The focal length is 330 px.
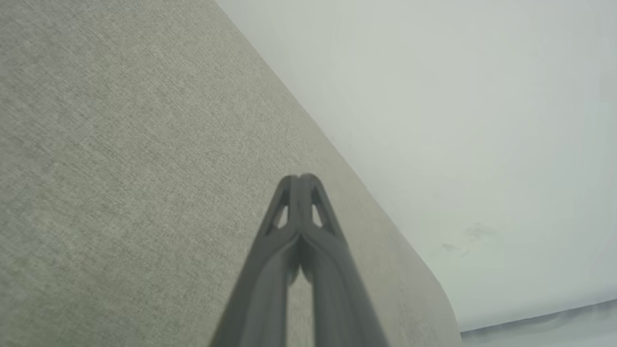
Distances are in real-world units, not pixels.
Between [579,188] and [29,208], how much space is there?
0.97 metres

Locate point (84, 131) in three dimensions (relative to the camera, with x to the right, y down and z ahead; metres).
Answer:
(-0.120, -0.022, 0.174)

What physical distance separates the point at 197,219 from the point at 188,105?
9.2 cm

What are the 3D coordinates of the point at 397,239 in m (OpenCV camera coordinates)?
(0.142, 0.104, 0.531)

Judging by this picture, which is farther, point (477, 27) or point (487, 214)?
point (487, 214)

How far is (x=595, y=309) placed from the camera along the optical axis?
3.423ft

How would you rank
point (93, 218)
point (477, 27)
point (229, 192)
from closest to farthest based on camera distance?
point (93, 218) → point (229, 192) → point (477, 27)

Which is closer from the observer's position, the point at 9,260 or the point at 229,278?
the point at 9,260

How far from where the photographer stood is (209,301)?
198mm

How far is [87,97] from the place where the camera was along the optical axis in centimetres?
18.3

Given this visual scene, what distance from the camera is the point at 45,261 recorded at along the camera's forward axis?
13.9 centimetres

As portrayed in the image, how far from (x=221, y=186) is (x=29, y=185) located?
115mm

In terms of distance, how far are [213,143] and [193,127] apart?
0.76 inches

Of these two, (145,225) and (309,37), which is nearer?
(145,225)

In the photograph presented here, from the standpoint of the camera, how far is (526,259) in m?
0.94

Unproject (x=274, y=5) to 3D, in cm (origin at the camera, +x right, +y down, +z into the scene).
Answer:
(-5.9, -28.6, 54.6)

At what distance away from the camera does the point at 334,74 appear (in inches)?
24.35

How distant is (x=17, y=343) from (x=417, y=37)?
0.61 m

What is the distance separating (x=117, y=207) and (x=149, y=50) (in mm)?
129

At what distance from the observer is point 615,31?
52.7cm

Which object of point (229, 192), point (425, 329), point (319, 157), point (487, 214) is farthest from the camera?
point (487, 214)

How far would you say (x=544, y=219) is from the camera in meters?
0.82

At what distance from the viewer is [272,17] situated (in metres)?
0.56
